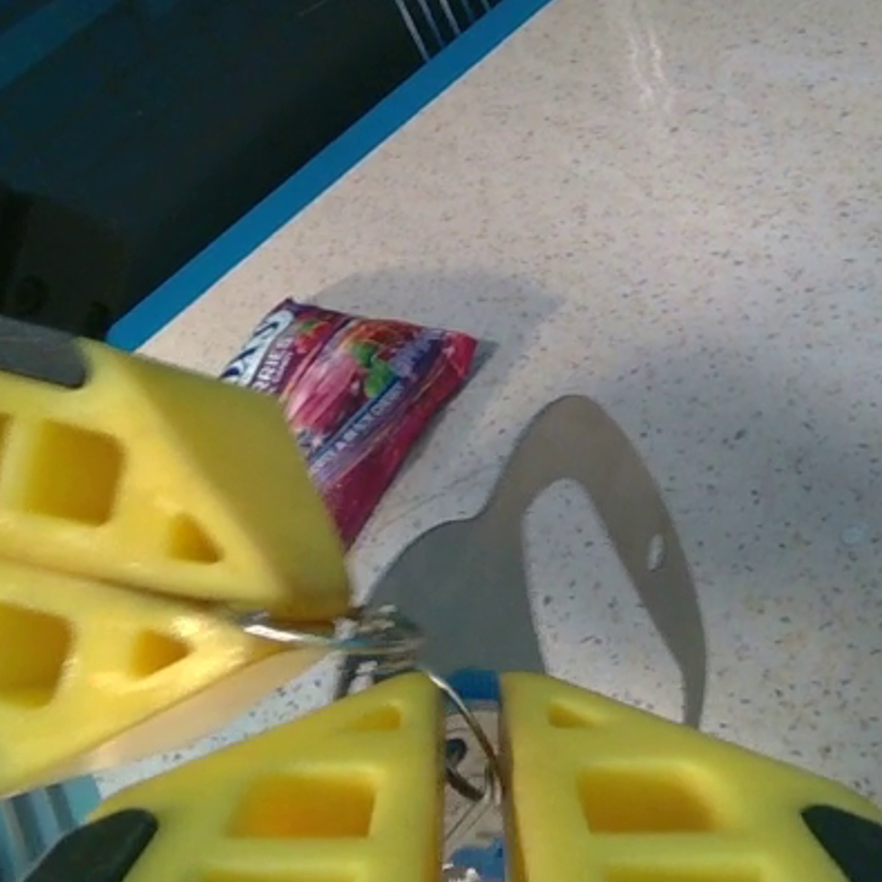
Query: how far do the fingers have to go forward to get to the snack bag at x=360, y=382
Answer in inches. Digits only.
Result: 12.8
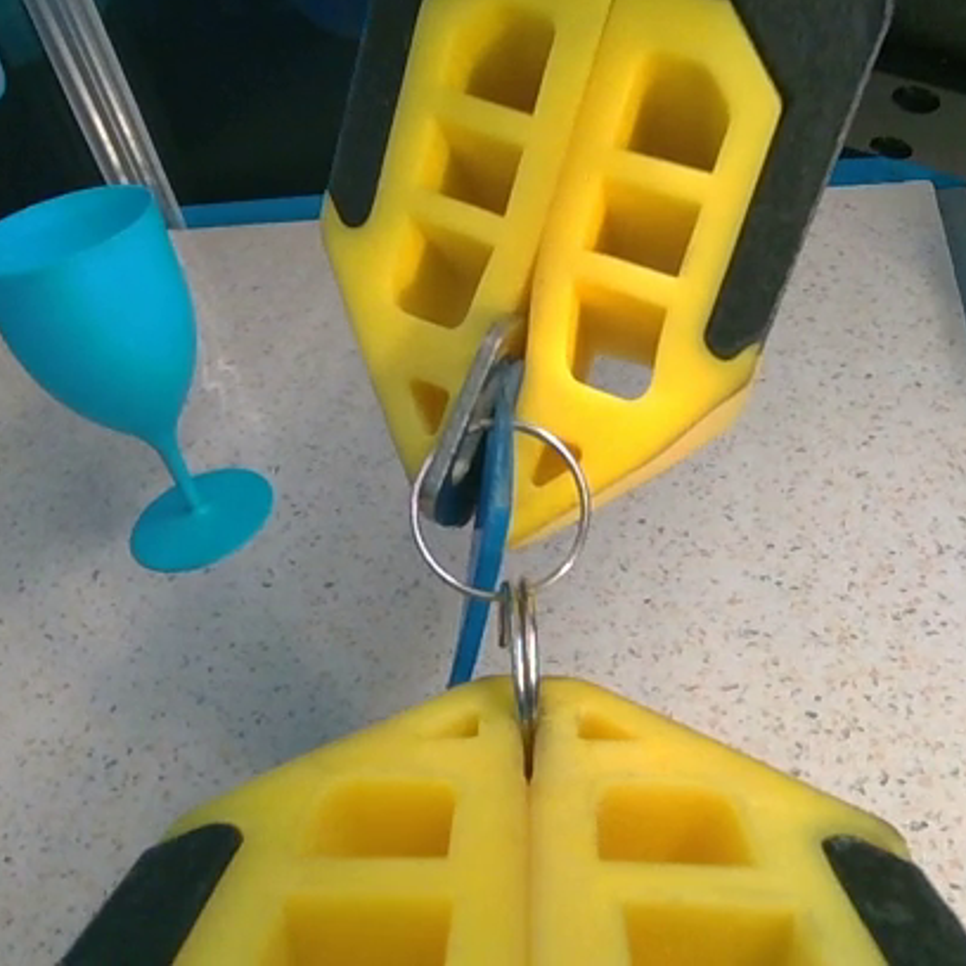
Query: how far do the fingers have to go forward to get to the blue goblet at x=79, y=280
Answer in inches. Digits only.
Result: 10.4
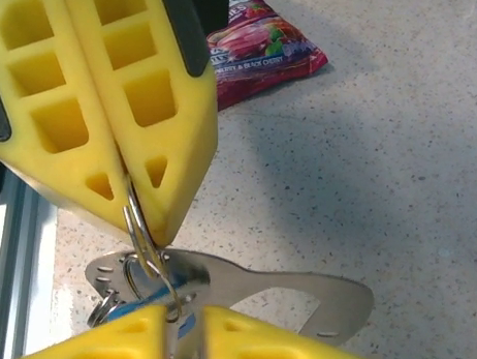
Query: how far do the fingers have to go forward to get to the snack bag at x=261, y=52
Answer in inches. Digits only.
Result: 13.0
